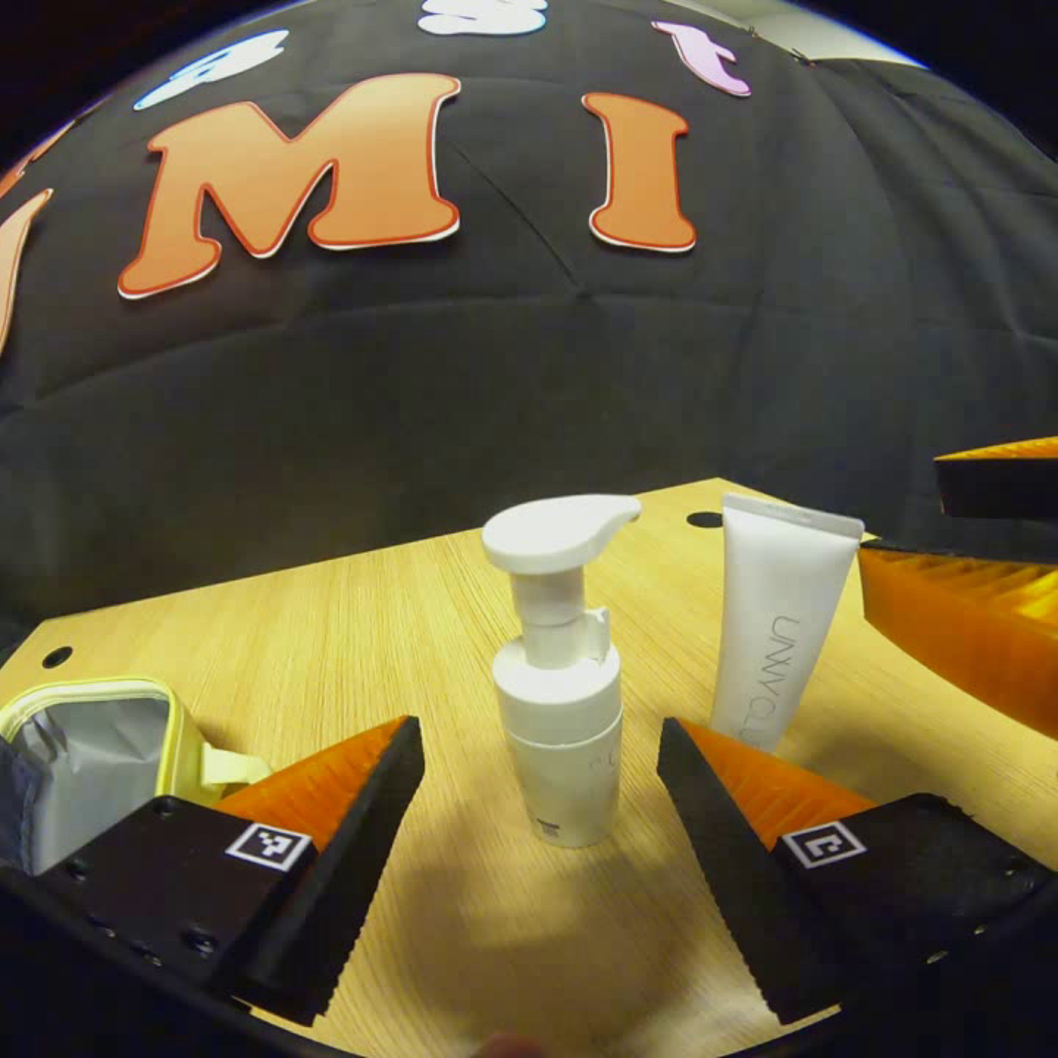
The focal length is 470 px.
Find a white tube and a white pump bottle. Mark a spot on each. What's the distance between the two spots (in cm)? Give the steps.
White tube: at (792, 545), depth ~ 15.9 cm
White pump bottle: at (544, 538), depth ~ 12.9 cm
Gap in the image plane ~ 9.4 cm
Depth gap = 15.9 - 12.9 = 3.0 cm
Straight-line distance = sqrt(gap in the image plane**2 + depth gap**2) = sqrt(9.4**2 + 3.0**2) = 9.9 cm
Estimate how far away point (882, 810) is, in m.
0.06
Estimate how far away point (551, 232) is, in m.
0.44
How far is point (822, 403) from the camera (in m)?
0.69
